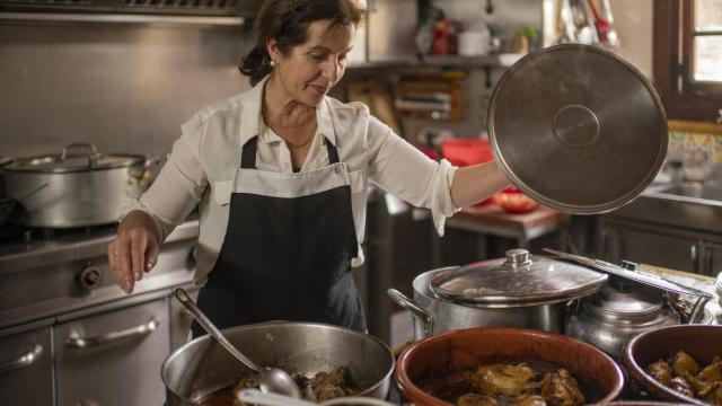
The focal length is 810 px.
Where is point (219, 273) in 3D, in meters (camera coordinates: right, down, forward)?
(-0.35, 0.17, 1.99)

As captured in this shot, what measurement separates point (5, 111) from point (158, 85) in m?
0.69

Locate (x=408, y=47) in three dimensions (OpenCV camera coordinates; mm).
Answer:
(258, -834, 4375)

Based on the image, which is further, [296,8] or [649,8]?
[649,8]

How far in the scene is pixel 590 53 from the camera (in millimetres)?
1467

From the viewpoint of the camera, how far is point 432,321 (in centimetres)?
147

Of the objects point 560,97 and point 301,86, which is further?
point 301,86

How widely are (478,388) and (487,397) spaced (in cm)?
8

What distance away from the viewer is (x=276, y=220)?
6.52 feet

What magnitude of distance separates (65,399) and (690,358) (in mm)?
2132

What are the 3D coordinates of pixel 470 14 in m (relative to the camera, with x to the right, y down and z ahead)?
(0.60, -1.02, 4.41)

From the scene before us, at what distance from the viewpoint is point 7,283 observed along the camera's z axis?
264 cm

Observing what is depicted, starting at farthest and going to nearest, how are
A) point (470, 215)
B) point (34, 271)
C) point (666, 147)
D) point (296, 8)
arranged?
point (470, 215) → point (34, 271) → point (296, 8) → point (666, 147)

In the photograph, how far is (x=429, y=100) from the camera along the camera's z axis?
4.49 meters

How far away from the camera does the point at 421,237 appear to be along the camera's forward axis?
3.98 m

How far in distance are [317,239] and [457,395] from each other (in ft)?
2.44

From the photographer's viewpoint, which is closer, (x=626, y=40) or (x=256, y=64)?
(x=256, y=64)

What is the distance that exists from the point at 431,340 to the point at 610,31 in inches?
121

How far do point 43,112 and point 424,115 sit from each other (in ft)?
6.94

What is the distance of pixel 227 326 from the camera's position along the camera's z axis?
6.59 feet

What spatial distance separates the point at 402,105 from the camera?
461 cm

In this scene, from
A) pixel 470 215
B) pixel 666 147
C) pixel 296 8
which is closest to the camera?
pixel 666 147

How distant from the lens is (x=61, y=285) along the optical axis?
2758mm
